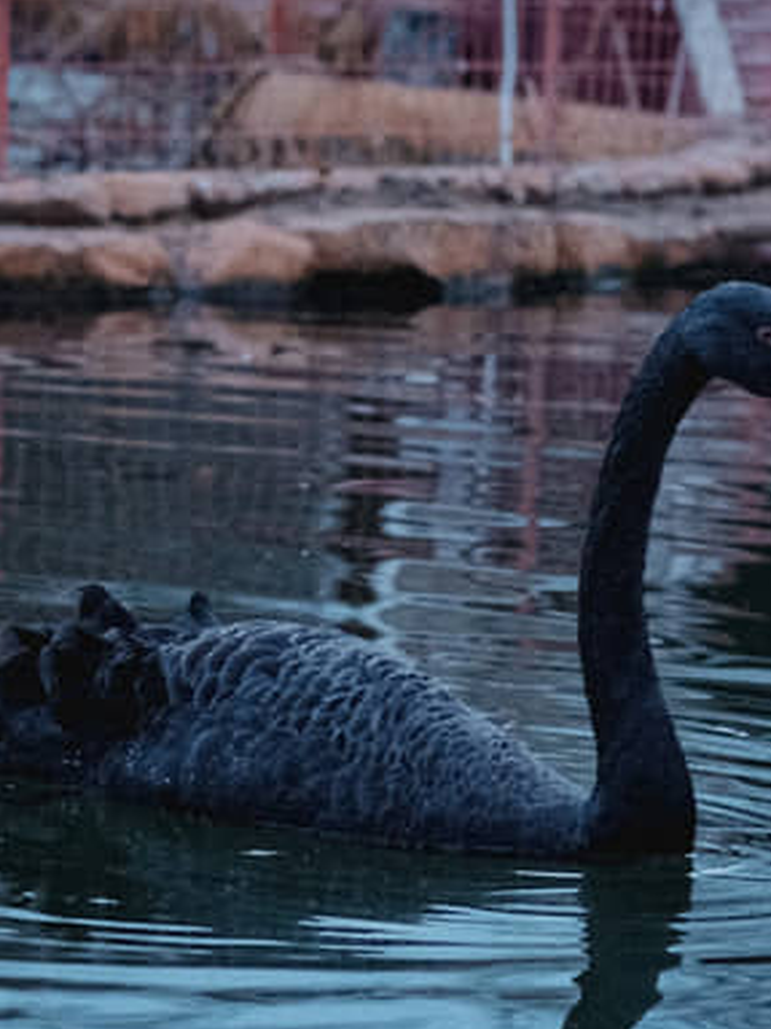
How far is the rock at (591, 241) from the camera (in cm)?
1204.7
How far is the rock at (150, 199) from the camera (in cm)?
1118.0
